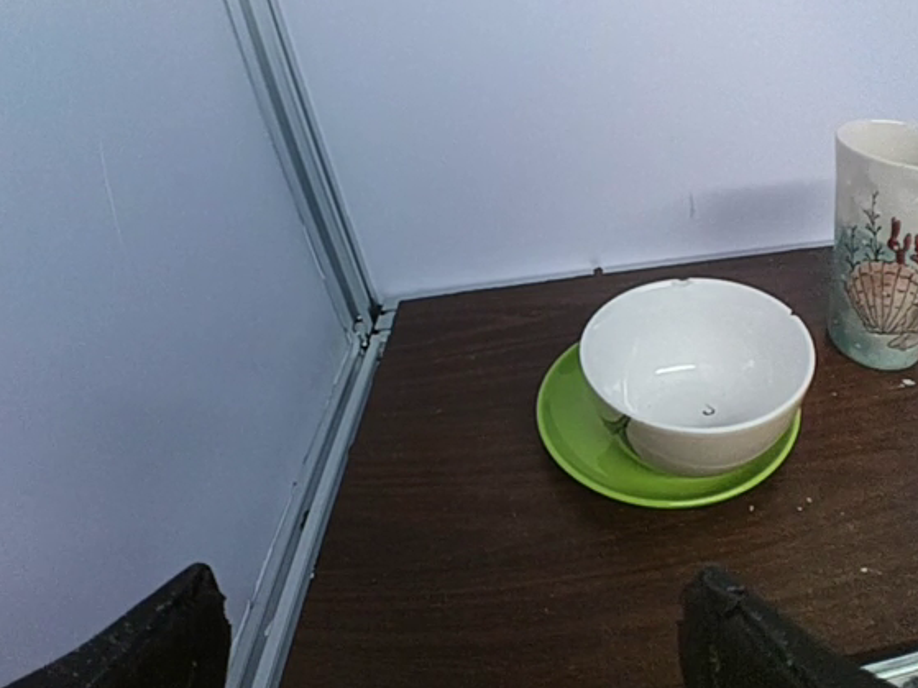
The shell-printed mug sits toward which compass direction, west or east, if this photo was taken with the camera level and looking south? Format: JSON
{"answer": "west"}

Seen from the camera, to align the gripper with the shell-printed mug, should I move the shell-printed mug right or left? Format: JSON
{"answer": "left"}

